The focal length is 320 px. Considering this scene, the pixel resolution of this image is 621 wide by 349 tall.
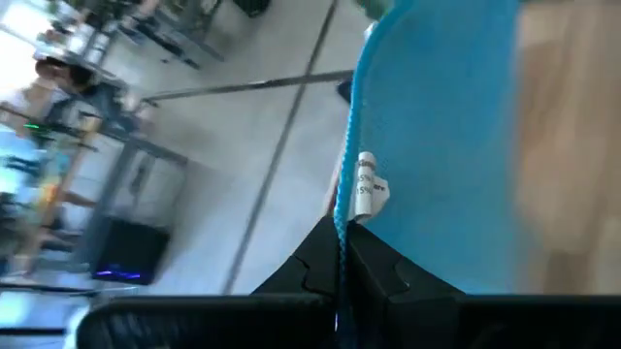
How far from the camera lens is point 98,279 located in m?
2.35

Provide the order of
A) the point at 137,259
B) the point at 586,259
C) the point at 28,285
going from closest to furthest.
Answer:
the point at 586,259 < the point at 137,259 < the point at 28,285

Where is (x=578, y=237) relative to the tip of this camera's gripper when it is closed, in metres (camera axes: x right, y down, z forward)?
(0.295, 0.051, 0.247)

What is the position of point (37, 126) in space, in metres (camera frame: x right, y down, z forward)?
(-2.561, -0.474, 2.886)

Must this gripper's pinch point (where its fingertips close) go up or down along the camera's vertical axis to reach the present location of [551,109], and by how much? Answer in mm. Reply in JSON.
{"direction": "up", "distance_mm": 112}

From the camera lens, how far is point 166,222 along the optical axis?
9.067 feet

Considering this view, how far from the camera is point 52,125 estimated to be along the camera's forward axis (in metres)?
2.87

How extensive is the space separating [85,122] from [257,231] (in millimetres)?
1585

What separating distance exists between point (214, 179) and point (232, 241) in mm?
653

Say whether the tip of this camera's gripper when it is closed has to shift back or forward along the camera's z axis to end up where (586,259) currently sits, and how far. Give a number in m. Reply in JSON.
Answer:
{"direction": "forward", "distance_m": 0.237}

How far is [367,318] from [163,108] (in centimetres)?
406.3

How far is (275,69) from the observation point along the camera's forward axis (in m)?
2.57

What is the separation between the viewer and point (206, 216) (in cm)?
245.6

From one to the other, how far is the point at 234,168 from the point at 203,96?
122.1 centimetres

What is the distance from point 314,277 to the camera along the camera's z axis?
6.4cm

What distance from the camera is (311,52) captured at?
2.31 m

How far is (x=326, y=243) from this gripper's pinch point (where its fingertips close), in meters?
0.03

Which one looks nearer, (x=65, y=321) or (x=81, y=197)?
(x=81, y=197)

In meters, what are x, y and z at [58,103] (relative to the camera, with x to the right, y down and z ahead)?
(-2.380, -0.695, 2.906)

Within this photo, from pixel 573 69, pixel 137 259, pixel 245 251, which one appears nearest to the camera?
pixel 573 69

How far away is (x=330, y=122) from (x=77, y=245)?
2.33 metres

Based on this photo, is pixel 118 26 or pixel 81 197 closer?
pixel 81 197

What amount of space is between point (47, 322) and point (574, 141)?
427.3 centimetres

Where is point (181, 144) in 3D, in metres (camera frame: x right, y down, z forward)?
(-1.322, -0.328, 3.160)

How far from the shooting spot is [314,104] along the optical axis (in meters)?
2.10

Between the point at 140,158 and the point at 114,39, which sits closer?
the point at 140,158

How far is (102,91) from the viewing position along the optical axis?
293.9cm
